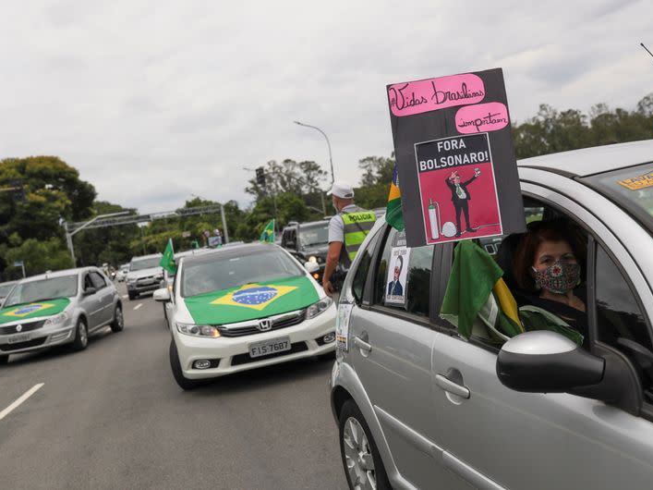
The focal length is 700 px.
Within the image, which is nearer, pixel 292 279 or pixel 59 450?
pixel 59 450

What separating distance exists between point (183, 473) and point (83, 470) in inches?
36.6

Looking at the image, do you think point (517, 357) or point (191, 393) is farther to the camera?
point (191, 393)

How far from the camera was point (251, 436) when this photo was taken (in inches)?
221

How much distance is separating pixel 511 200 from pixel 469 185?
5.9 inches

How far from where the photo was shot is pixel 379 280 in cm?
351

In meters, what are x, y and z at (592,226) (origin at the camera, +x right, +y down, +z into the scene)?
(0.73, -0.05, 1.92)

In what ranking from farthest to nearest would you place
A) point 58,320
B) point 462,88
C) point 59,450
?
point 58,320, point 59,450, point 462,88

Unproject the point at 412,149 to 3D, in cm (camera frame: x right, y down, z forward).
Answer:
(30, -34, 247)

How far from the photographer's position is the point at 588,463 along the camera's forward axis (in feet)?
5.78

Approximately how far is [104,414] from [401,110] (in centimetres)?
571

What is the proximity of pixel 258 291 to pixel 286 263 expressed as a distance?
3.79 feet

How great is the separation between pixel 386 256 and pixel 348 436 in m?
1.01

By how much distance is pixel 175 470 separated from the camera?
5021mm

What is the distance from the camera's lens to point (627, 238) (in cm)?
180

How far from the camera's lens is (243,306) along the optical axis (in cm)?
746

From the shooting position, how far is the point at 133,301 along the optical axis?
25908 millimetres

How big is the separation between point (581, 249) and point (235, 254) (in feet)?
22.8

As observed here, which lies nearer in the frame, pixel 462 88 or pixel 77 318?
pixel 462 88

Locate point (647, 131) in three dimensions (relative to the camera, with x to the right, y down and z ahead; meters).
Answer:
(27.55, -9.70, 59.84)

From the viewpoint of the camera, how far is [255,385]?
7.48m

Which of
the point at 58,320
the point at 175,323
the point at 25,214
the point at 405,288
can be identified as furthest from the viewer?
the point at 25,214

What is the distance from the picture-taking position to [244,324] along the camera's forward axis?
23.5 feet
